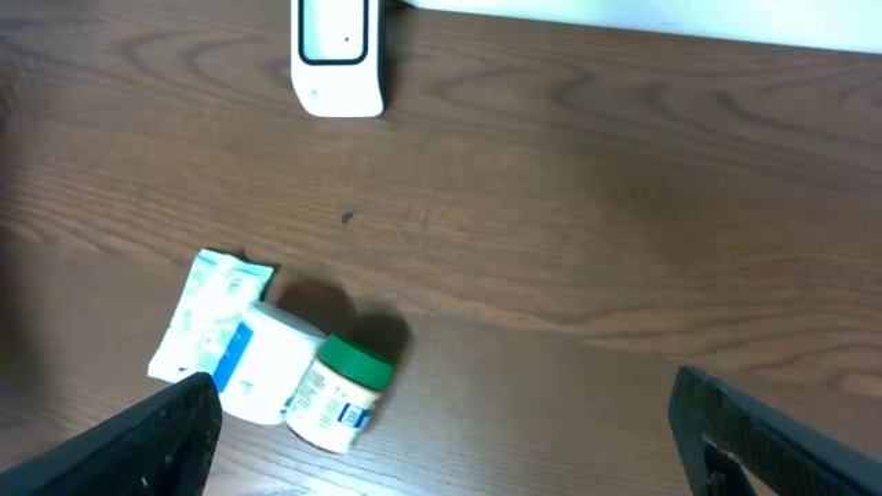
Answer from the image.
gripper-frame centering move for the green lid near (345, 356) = left by 79 mm and down by 170 mm
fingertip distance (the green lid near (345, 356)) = 299 mm
